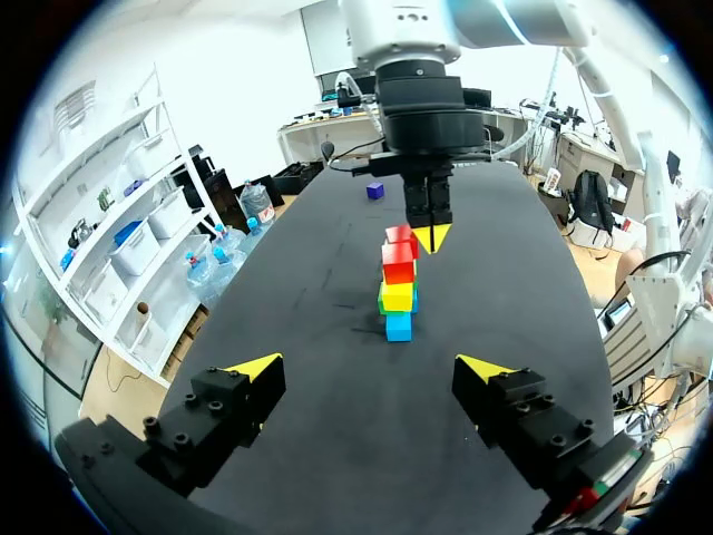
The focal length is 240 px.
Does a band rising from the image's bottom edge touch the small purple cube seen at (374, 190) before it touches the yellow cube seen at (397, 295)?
No.
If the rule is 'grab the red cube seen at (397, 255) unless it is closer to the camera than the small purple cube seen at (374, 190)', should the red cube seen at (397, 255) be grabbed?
No.
